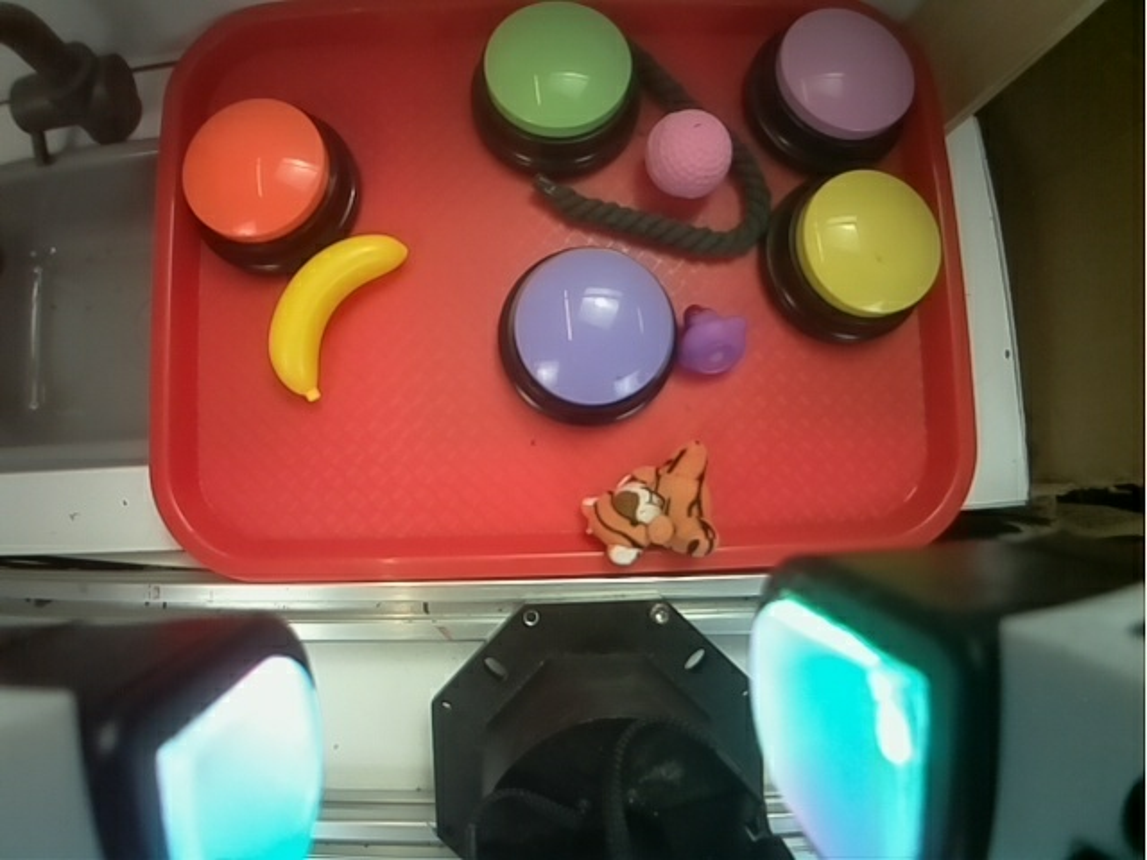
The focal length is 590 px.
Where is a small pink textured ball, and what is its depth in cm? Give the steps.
Location: (687, 149)
Opposite edges: (689, 110), (689, 197)
Apparent size = 197 - 110 = 87 px
Physical size ~ 3.9 cm
Depth = focal length * physical size / apparent size = 590 * 3.9 / 87 = 26.4 cm
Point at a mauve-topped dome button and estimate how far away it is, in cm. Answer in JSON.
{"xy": [843, 77], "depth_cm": 27.2}
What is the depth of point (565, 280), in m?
0.269
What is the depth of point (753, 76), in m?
0.295
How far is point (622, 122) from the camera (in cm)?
28.6
